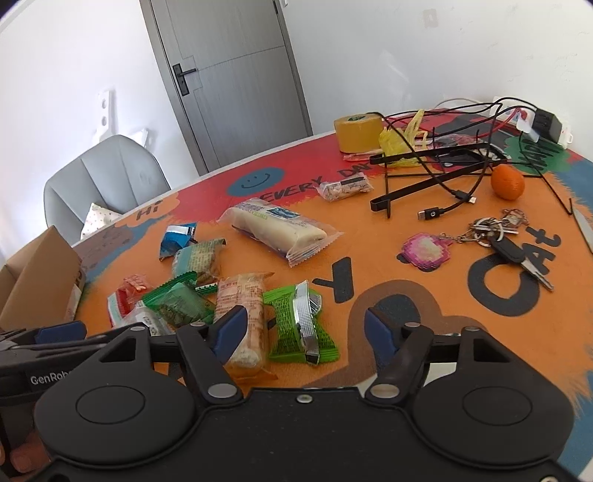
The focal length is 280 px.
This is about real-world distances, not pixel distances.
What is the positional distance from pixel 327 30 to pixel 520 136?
108.9 cm

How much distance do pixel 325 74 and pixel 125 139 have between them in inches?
41.15

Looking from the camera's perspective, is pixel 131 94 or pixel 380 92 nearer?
pixel 380 92

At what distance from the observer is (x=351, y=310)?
0.200 m

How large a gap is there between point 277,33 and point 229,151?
36.15 inches

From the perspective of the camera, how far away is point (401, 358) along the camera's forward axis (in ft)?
0.233

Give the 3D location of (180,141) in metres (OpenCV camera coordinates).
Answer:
(-0.847, -0.703, 1.656)

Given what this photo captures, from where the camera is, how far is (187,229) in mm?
297

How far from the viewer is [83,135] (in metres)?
1.339

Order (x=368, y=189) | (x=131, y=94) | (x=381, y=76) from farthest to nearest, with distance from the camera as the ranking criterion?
1. (x=131, y=94)
2. (x=381, y=76)
3. (x=368, y=189)

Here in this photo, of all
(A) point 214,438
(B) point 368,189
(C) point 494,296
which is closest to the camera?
(A) point 214,438

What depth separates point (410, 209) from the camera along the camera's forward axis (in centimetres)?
27.6

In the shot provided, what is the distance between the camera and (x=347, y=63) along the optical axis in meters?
1.033

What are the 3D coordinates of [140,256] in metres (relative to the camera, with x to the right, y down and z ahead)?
(-0.227, 0.016, 0.334)

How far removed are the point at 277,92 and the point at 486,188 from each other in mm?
1778

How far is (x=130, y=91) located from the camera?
1.331 metres

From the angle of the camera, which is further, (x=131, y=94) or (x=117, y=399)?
(x=131, y=94)

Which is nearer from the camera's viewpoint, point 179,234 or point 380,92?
point 179,234

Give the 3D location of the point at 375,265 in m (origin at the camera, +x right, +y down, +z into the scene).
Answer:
(0.059, 0.017, 0.228)

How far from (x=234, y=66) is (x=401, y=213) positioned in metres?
1.766

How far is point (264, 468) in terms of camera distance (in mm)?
35

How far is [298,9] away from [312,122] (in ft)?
2.755

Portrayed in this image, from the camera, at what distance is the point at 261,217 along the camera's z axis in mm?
267
